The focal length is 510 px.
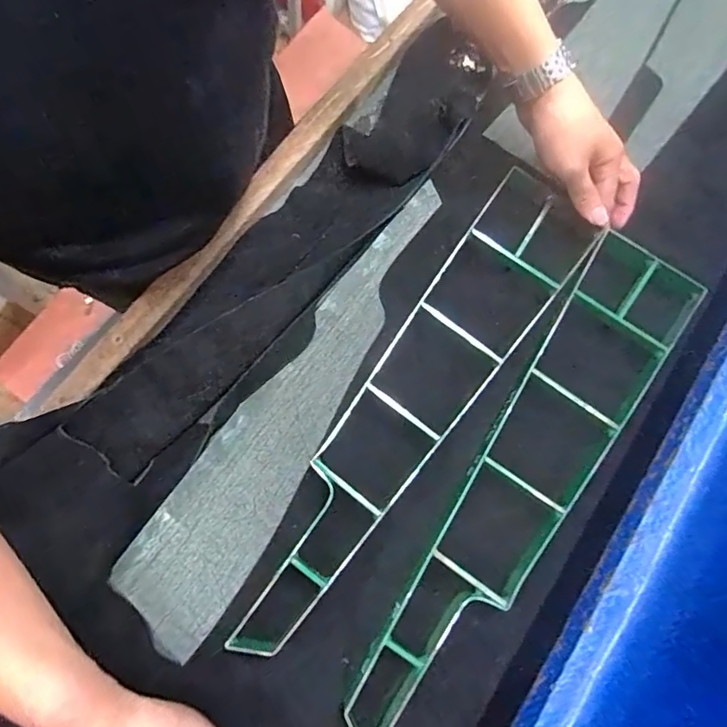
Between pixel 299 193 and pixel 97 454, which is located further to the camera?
pixel 299 193

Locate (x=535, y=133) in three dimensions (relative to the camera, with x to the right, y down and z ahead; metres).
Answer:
(0.153, -0.205, 0.459)

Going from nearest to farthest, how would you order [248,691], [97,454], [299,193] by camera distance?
[248,691]
[97,454]
[299,193]

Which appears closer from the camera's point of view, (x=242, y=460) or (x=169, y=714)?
(x=169, y=714)

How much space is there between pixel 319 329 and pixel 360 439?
110 millimetres

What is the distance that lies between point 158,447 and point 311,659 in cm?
21.7

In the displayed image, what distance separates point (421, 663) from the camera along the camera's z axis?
1.259ft

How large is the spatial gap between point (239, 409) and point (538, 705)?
1.014 feet

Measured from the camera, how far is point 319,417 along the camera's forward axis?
0.464 m

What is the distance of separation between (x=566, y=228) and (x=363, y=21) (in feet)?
5.638

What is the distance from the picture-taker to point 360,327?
0.485m

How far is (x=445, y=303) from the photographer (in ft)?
1.528

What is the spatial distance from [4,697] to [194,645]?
127 mm

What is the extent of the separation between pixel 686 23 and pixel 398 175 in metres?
0.421

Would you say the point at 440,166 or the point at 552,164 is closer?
the point at 552,164

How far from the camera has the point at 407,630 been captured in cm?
41.1

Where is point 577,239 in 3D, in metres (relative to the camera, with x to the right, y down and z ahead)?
(0.222, -0.129, 0.533)

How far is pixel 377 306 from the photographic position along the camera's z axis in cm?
49.2

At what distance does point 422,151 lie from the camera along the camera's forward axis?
0.540 meters

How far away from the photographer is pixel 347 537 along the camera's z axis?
43.7 centimetres

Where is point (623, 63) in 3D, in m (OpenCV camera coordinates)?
(0.306, -0.352, 0.605)

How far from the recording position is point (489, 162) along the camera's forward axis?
0.546m

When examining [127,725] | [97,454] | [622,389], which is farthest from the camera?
[622,389]
